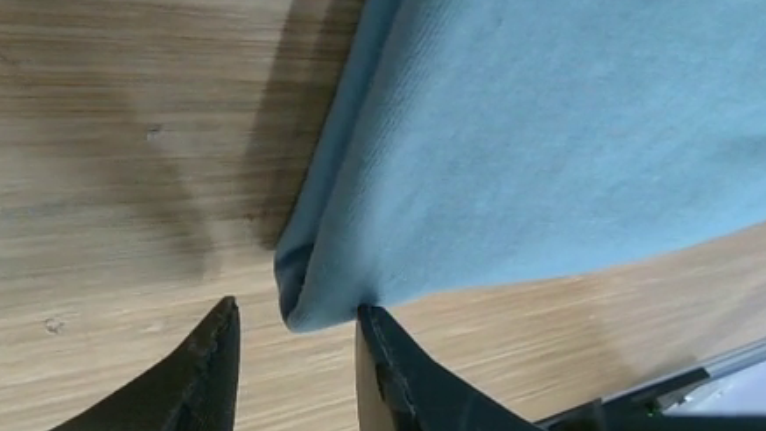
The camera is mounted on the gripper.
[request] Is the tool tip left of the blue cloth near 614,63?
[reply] yes
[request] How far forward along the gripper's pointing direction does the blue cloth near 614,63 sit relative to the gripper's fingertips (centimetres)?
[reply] Something like 3.8 cm.
